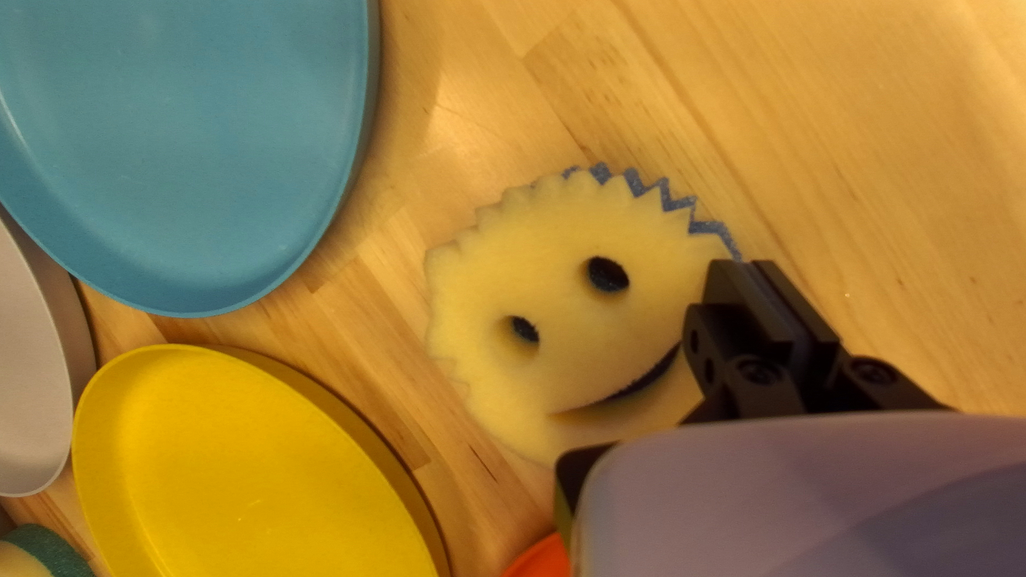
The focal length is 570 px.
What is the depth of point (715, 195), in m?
0.185
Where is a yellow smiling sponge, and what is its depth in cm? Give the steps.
Position in the image: (564, 283)
Edge pixels: (432, 356), (704, 271)
Size in pixels = sqrt((704 - 432)^2 + (356 - 271)^2) = 285 px
True size: about 9.2 cm
Depth = focal length * true size / size in pixels = 570 * 9.2 / 285 = 18.4 cm
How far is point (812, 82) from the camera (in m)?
0.166
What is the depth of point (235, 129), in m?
0.245
